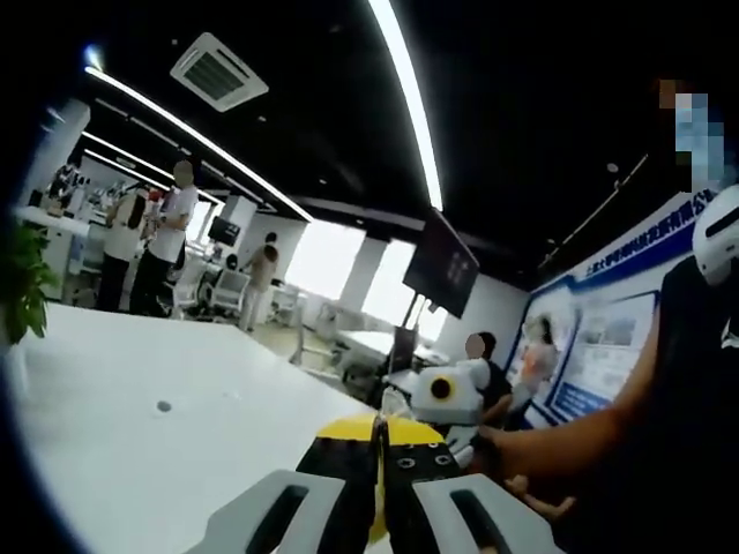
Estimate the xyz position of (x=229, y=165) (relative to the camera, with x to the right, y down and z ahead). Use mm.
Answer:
(-3083, -2759, 3641)

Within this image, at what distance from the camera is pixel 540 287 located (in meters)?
3.801

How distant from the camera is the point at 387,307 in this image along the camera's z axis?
4.831m

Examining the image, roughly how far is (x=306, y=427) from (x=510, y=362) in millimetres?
4211

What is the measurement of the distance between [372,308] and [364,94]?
12.613 feet

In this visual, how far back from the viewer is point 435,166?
1973 mm

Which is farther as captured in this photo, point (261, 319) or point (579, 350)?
point (261, 319)

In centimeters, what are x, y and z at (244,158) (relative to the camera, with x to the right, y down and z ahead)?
(-233.3, -243.2, 312.2)

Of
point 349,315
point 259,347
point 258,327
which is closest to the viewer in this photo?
point 259,347

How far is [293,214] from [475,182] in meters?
4.442

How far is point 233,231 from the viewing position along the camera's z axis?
3114 mm

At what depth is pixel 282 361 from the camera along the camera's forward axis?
1030 millimetres

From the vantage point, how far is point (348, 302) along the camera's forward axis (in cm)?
495.7

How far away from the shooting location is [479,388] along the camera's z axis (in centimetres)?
24.1

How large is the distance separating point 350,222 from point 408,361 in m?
4.457

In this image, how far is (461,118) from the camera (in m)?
1.527

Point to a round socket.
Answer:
(163, 406)

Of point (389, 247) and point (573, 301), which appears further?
point (389, 247)
